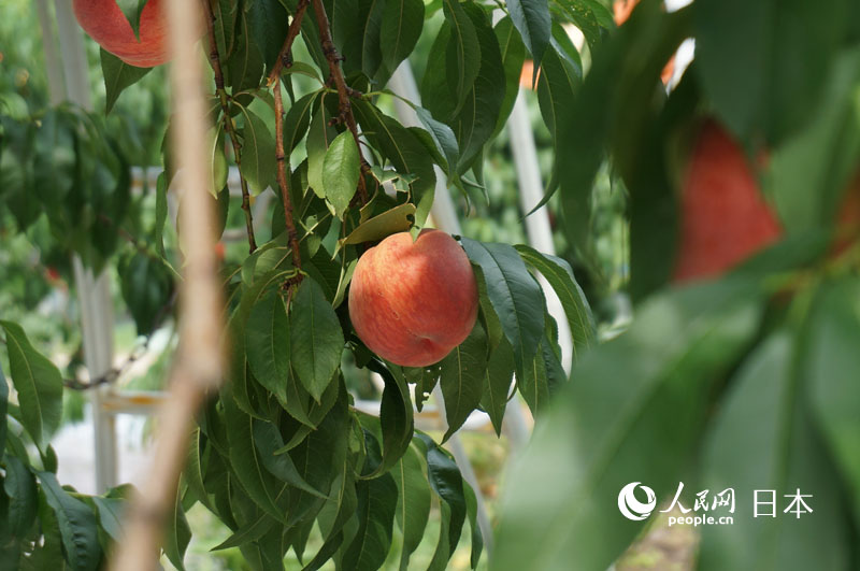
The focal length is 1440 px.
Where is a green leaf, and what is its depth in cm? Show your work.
Location: (511, 296)
Opposite edges: (488, 243), (533, 357)
Apparent span = √((533 - 488)² + (357 - 243)²) = 123 px
Physical span ≈ 9.2 cm
Depth = focal length · physical span / apparent span = 1440 · 9.2 / 123 = 107.7 cm
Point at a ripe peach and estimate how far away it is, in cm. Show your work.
Location: (719, 209)
Opposite edges: (715, 275), (724, 129)
Apparent span = √((724 - 715)² + (275 - 129)²) = 146 px
Physical span ≈ 6.6 cm
Depth = focal length · physical span / apparent span = 1440 · 6.6 / 146 = 65.1 cm
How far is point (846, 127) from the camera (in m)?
0.626
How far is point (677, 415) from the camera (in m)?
0.619
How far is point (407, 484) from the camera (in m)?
1.293
